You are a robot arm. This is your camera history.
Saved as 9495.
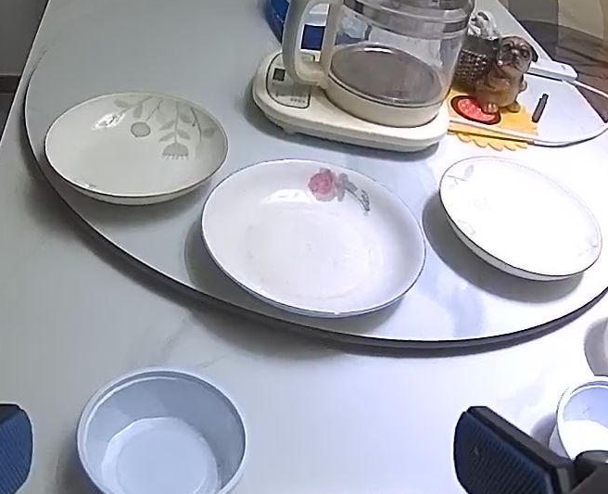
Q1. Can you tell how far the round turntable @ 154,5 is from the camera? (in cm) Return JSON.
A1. {"answer_cm": 107.6}

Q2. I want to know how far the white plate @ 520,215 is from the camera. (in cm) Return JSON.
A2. {"answer_cm": 78.5}

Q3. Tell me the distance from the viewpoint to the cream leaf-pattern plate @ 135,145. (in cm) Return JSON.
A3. {"answer_cm": 76.4}

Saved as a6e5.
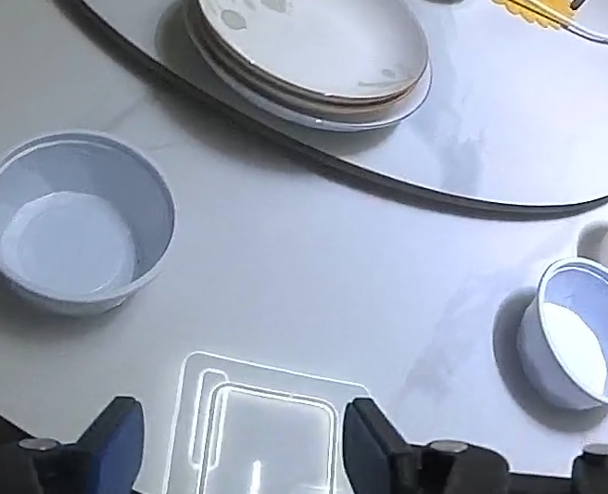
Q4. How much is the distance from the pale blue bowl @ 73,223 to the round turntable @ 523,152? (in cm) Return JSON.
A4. {"answer_cm": 39.3}

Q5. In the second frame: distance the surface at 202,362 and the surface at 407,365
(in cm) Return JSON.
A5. {"answer_cm": 13.9}

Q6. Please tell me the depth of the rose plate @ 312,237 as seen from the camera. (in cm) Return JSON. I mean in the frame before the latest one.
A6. {"answer_cm": 65.9}

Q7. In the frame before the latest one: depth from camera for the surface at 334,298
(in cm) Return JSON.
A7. {"answer_cm": 61.2}

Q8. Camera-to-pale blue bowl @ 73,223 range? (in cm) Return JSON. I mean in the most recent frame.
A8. {"answer_cm": 43.3}

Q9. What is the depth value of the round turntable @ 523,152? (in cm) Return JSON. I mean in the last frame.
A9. {"answer_cm": 60.5}

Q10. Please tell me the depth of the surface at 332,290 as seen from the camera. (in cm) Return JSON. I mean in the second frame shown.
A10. {"answer_cm": 47.6}

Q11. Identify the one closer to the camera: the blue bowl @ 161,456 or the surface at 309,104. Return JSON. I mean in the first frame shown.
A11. {"answer": "blue bowl @ 161,456"}

